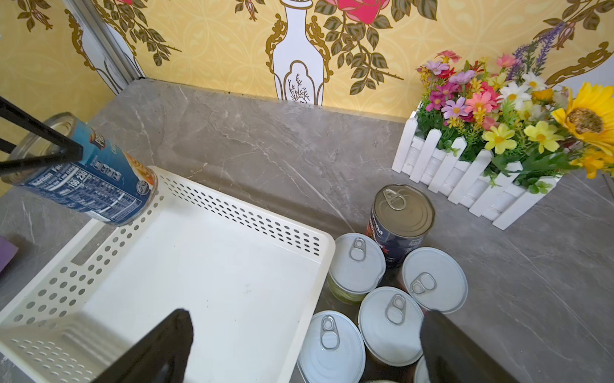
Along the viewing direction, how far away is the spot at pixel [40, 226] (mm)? 436mm
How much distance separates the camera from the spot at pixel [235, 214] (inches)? 15.5in
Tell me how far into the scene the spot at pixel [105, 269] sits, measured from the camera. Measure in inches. 15.0in
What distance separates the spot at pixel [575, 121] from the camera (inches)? 9.7in
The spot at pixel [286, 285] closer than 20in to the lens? Yes
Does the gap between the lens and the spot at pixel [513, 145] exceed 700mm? No
